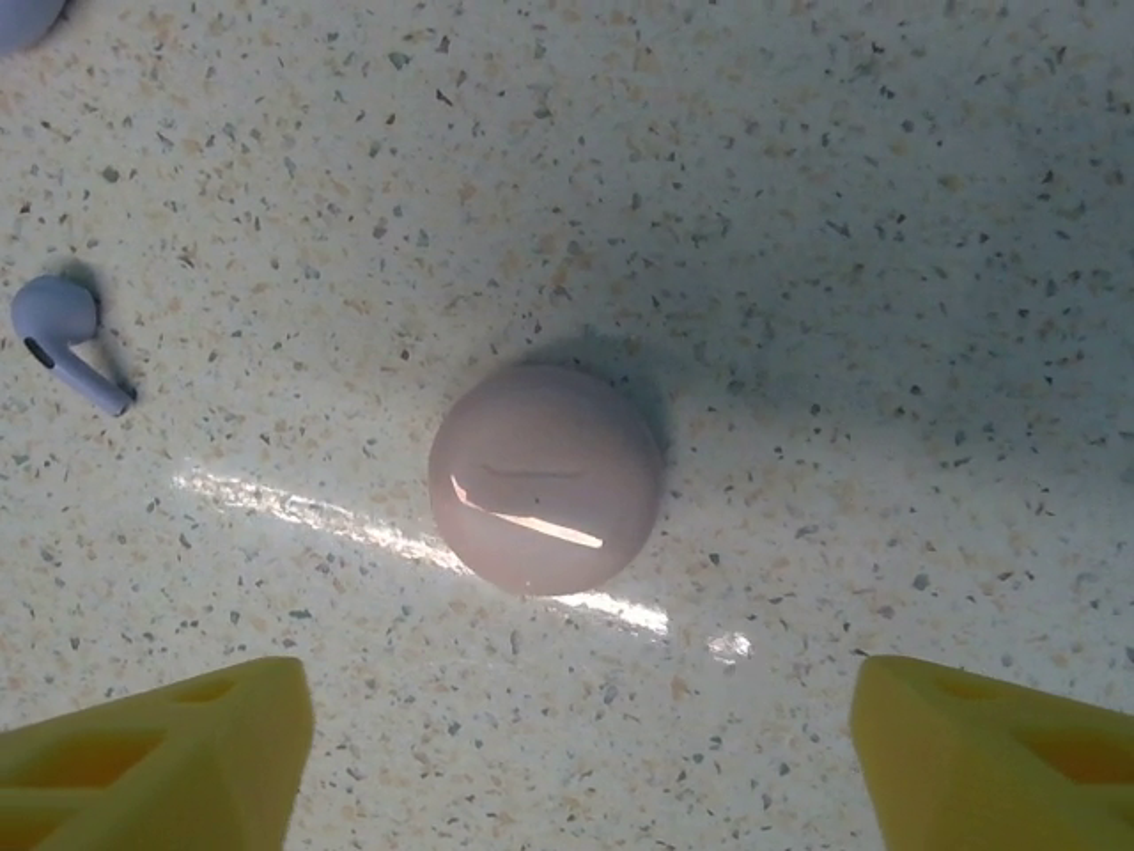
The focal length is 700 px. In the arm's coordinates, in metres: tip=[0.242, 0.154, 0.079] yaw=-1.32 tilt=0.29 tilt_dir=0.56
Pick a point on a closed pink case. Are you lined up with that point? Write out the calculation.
Closed pink case: pixel (546, 476)
Spot straight below the gripper: (599, 557)
Error right in the picture ≈ -0.011 m
Error up in the picture ≈ 0.017 m
Picture right, in the arm's axes = (cos(yaw), sin(yaw)) = (cos(-1.32), sin(-1.32)) = (0.248, -0.969)
Picture up, in the arm's axes = (-sin(yaw), cos(yaw)) = (0.969, 0.248)
Move = error right · picture right + error up · picture up = -0.011 · (0.248, -0.969) + 0.017 · (0.969, 0.248) = (0.014, 0.015) m
New position = tip + move = (0.242, 0.154) + (0.014, 0.015) = (0.256, 0.169) m
Length of the move = √(0.014² + 0.015²) = 0.021 m
Lined up (within 0.02 m)? 0.021 ≥ 0.02, so no
